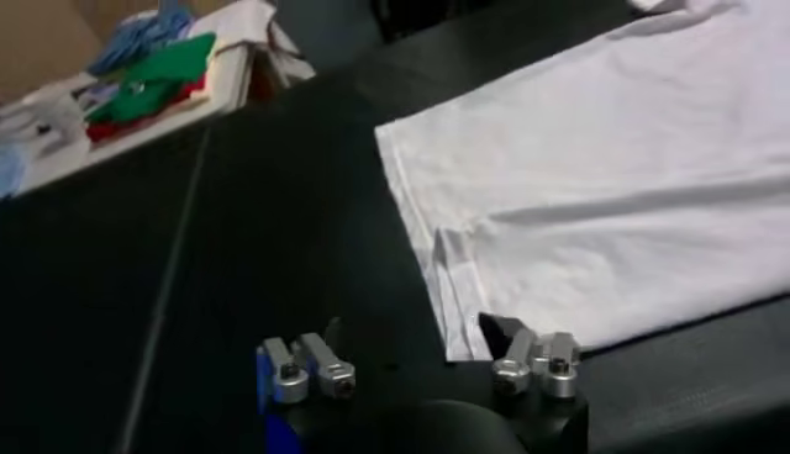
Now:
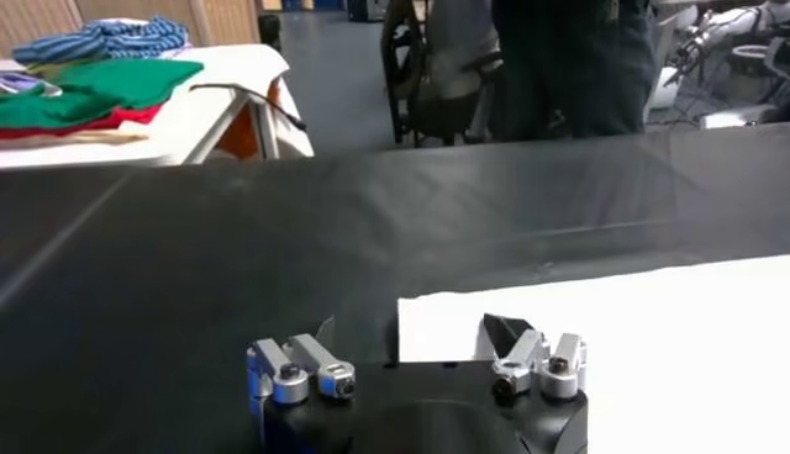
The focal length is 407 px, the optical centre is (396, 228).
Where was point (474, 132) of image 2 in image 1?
[453, 12]
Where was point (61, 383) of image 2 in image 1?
[240, 208]
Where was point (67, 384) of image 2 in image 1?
[242, 207]
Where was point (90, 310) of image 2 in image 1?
[234, 183]
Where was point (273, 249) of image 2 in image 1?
[309, 130]
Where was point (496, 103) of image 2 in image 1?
out of view
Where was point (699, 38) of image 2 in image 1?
out of view
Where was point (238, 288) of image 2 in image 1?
[299, 152]
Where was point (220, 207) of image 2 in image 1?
[273, 121]
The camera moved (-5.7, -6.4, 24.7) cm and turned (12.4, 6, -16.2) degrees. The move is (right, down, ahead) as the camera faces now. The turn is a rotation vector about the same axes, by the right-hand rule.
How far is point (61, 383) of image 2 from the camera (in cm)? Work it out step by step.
In image 1: (240, 208)
Lens distortion: small
Corrected for the turn = (240, 208) rotated by (-12.4, -6, 16.2) degrees = (189, 245)
Shift in y = 245 - 383 = -138 px
Pixels from centre = 245 - 228 = 17 px
Depth = (focal length · move down - pixels from centre · move ahead) / shift = (407 · (-6.4) - 17 · 24.7) / (-138) = (-2604.8 - 419.9) / (-138) = -3024.7 / (-138) = 21.9 cm
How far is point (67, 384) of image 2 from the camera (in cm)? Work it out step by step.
In image 1: (242, 207)
Lens distortion: small
Corrected for the turn = (242, 207) rotated by (-12.4, -6, 16.2) degrees = (191, 245)
Shift in y = 245 - 384 = -139 px
Pixels from centre = 245 - 228 = 17 px
Depth = (focal length · move down - pixels from centre · move ahead) / shift = (407 · (-6.4) - 17 · 24.7) / (-139) = (-2604.8 - 419.9) / (-139) = -3024.7 / (-139) = 21.8 cm
